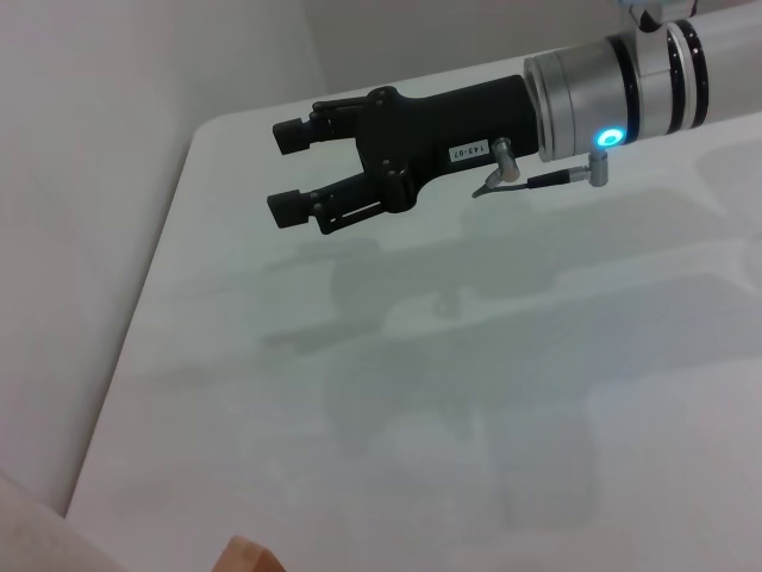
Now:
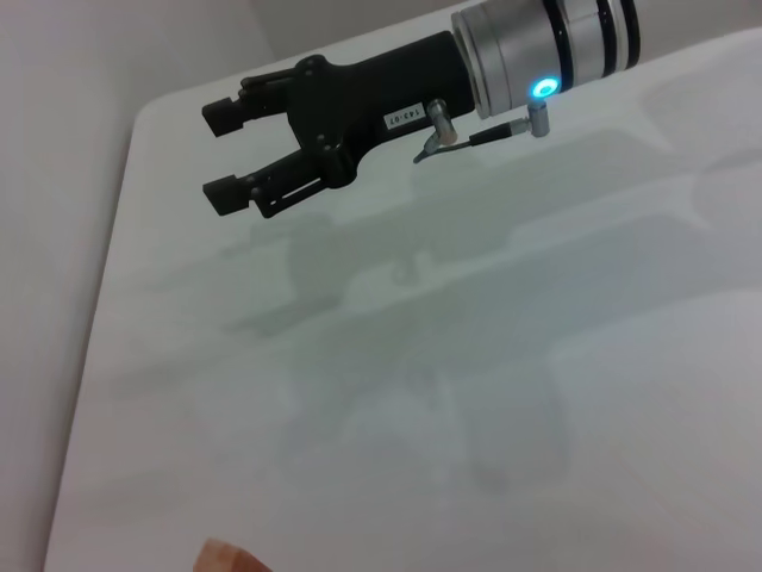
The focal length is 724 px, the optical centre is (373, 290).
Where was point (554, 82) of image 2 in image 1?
[619, 133]
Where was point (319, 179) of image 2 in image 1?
[379, 202]
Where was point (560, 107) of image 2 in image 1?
[618, 162]
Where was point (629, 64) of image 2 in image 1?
[694, 124]
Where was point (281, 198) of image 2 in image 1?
[341, 216]
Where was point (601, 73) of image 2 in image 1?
[667, 129]
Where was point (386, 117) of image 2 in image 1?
[451, 150]
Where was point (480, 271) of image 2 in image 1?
[522, 312]
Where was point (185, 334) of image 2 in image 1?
[223, 342]
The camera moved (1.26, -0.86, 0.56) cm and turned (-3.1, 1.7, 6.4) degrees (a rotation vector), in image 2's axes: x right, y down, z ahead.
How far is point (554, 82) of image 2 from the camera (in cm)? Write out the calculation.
Match in image 1: (619, 133)
Lens distortion: small
Without the rotation = (619, 133) rotated by (3.1, -1.7, -6.4) degrees = (577, 68)
Shift in x = 577 - 554 = 23 px
Pixels from centre = 577 - 373 = 204 px
Depth = (focal length * move right - pixels from centre * move ahead) / shift = (724 * 1.26 - 204 * 0.56) / 23 = (912.24 - 114.24) / 23 = 798 / 23 = 34.7 cm
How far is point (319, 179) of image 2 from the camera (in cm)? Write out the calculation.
Match in image 1: (379, 202)
Lens distortion: small
Without the rotation = (379, 202) rotated by (3.1, -1.7, -6.4) degrees = (345, 163)
Shift in x = 345 - 319 = 26 px
Pixels from centre = 345 - 373 = -28 px
Depth = (focal length * move right - pixels from centre * move ahead) / shift = (724 * 1.26 - (-28) * 0.56) / 26 = (912.24 - (-15.68)) / 26 = 927.92 / 26 = 35.7 cm
